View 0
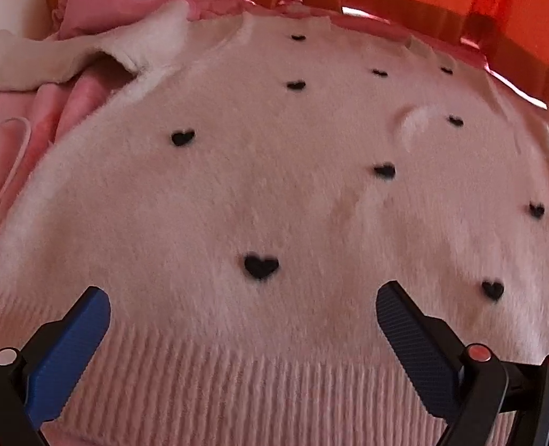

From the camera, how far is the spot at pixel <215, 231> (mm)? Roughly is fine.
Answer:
About 202 millimeters.
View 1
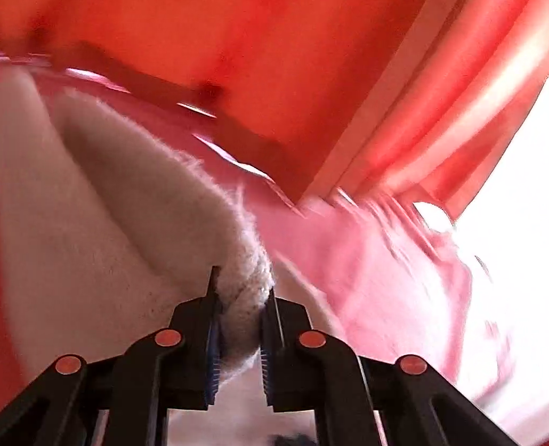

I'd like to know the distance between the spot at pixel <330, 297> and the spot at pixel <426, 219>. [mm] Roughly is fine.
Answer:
About 694 millimeters.
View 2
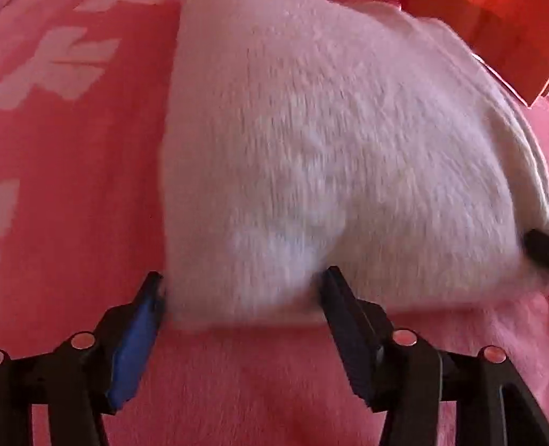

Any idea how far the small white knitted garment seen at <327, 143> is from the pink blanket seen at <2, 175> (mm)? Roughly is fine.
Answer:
About 161 millimeters.
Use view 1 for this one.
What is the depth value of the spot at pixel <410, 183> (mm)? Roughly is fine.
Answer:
About 936 millimeters.
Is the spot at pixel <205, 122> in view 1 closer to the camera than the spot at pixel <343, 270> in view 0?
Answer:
No.
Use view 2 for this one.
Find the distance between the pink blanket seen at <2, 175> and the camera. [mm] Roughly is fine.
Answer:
About 127 millimeters.
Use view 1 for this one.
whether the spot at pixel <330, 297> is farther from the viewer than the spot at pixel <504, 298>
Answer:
No.
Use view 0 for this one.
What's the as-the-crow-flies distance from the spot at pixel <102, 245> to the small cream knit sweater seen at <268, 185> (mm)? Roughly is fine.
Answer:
About 118 millimeters.
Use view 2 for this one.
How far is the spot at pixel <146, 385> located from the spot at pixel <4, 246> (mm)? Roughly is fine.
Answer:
About 90 millimeters.
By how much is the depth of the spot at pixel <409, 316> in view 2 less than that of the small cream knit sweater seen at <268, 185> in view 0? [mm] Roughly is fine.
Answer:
80 millimeters.
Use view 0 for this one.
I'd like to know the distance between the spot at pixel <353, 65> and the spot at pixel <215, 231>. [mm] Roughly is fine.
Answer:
About 268 millimeters.
